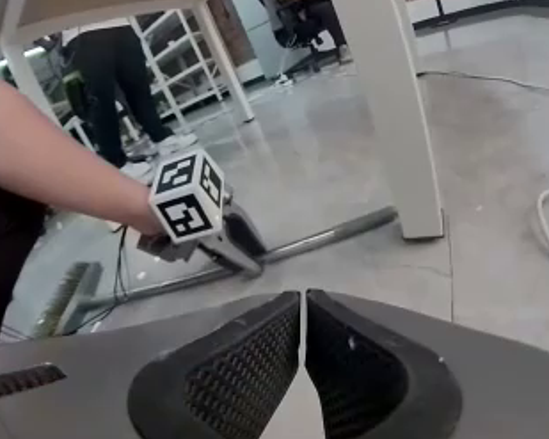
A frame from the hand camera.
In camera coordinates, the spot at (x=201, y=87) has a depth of 345.8 cm.
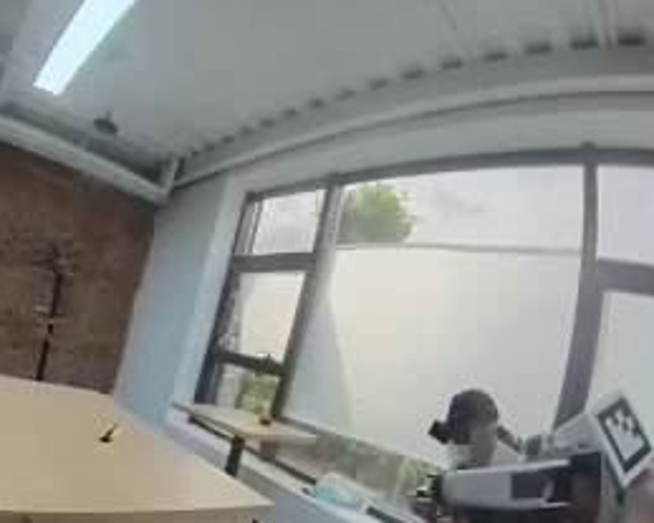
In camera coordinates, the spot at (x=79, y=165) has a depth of 298.7 cm.
